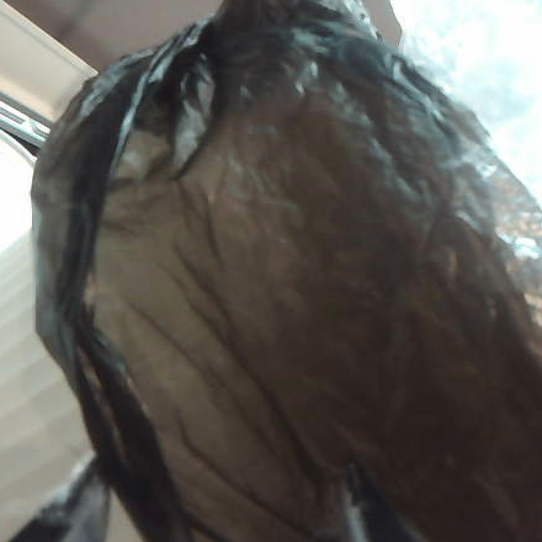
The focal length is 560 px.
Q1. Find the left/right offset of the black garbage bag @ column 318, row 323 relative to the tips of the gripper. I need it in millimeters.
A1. right by 17 mm

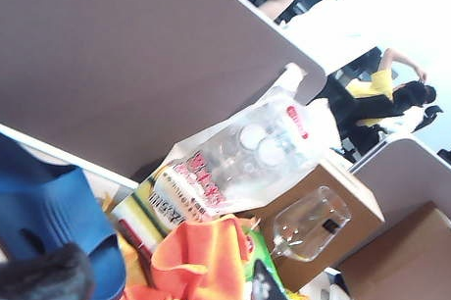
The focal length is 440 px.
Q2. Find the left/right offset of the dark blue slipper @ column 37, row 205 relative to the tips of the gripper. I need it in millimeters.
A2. left by 175 mm

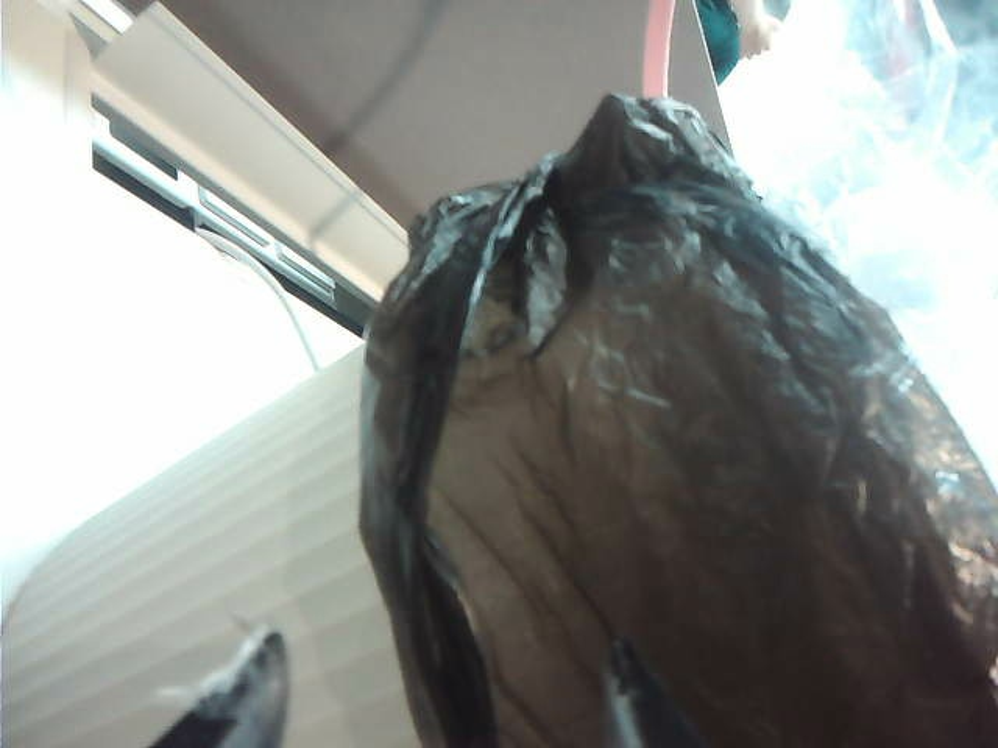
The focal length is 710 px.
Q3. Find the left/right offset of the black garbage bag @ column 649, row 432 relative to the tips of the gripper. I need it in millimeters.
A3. right by 31 mm

